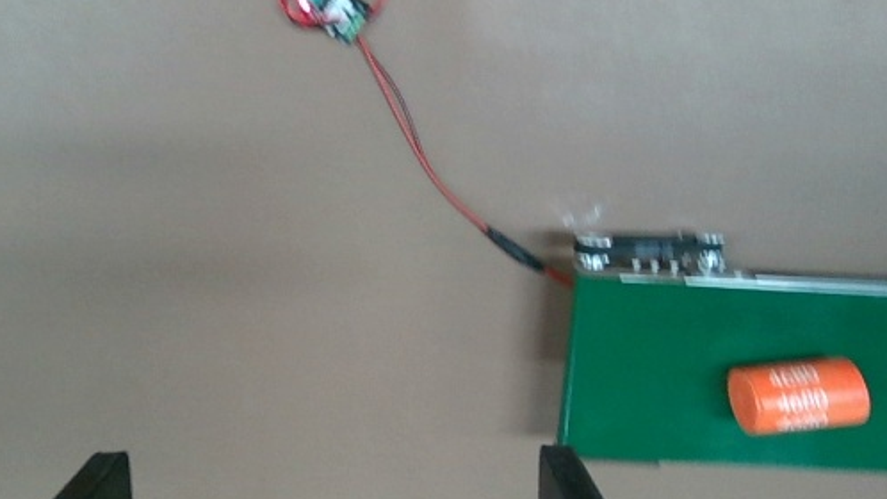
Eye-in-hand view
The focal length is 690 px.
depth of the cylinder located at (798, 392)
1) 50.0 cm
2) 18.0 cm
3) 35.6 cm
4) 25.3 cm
1
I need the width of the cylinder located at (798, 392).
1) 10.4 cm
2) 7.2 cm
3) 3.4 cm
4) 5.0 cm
4
